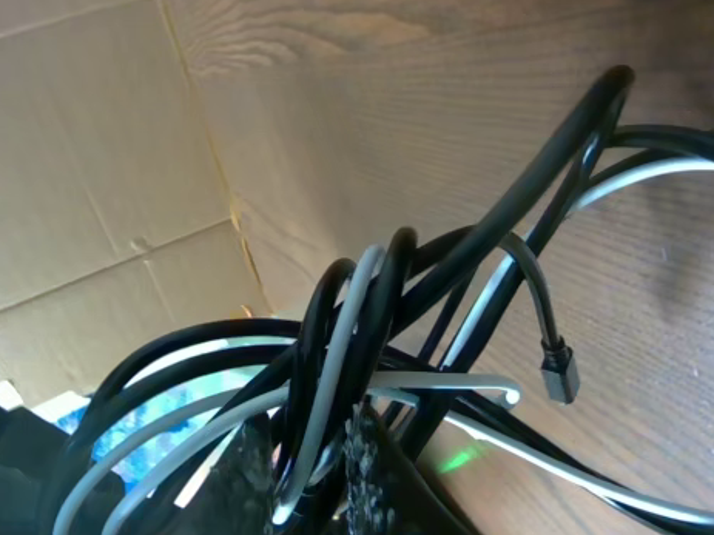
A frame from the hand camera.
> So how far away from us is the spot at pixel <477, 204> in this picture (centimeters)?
From the viewpoint of this photo, the spot at pixel <477, 204> is 23.4 centimeters away.
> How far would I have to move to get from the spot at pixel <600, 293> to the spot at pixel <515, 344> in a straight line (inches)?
The vector from the spot at pixel <600, 293> to the spot at pixel <515, 344> has a length of 2.7 inches.
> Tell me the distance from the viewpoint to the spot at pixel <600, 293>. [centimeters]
Along the camera's viewing axis, the spot at pixel <600, 293> is 19.0 centimeters out.
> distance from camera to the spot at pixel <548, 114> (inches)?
From where the picture was taken, the spot at pixel <548, 114> is about 7.0 inches away.
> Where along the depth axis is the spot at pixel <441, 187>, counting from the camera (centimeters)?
The depth of the spot at pixel <441, 187> is 25.4 centimeters.
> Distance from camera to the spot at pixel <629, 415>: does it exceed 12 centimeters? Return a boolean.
true
